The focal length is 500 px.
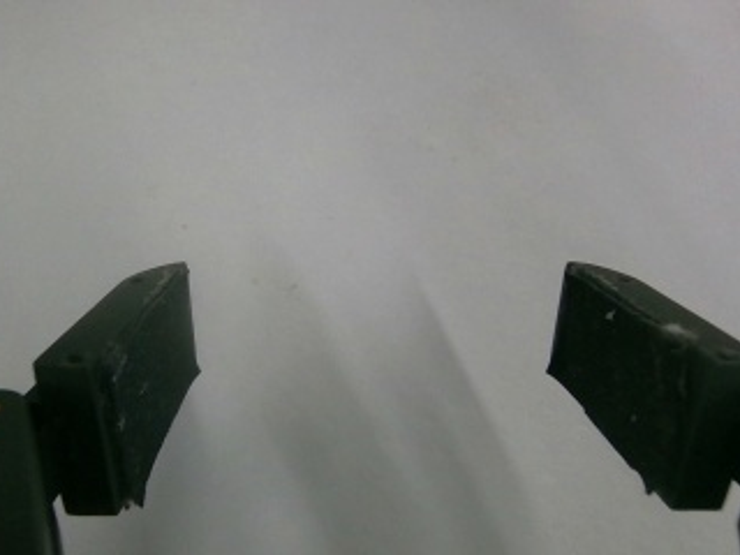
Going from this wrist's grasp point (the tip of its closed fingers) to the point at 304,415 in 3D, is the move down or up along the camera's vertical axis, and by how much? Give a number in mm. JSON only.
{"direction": "down", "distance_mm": 28}

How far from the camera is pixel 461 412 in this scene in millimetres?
131

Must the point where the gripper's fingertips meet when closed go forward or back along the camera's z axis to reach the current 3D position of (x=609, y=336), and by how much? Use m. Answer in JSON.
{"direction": "back", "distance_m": 0.028}

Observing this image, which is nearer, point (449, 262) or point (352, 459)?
point (352, 459)

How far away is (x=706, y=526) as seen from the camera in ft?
0.371

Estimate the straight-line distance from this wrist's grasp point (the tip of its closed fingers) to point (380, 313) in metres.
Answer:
0.024

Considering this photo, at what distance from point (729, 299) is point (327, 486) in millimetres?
132

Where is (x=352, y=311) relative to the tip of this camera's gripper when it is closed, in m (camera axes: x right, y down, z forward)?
(-0.008, 0.003, 0.022)

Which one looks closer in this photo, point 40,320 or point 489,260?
point 40,320

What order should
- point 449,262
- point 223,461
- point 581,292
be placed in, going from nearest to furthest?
1. point 581,292
2. point 223,461
3. point 449,262

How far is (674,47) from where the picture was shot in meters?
0.187

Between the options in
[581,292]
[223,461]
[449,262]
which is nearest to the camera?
[581,292]

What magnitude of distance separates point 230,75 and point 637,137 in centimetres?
13.4

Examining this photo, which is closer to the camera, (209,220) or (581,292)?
(581,292)

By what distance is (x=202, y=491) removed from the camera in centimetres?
11.5

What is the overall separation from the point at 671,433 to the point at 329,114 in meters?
0.122

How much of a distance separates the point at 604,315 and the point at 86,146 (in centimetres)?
13.7

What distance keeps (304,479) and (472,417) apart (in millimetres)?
46

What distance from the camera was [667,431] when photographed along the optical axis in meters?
0.074

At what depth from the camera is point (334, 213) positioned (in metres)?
0.143

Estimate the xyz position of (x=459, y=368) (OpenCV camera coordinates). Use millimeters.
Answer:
(23, 24, 135)

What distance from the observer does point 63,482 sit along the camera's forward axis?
0.066 metres

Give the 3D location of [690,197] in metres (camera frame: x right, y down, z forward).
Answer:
(0.103, -0.026, 0.166)

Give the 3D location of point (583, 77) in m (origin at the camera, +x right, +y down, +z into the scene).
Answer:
(0.073, -0.069, 0.176)

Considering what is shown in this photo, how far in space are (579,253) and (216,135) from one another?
11.3cm

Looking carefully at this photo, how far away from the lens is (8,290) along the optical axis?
12.2 cm

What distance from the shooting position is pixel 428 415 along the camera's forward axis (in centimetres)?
13.0
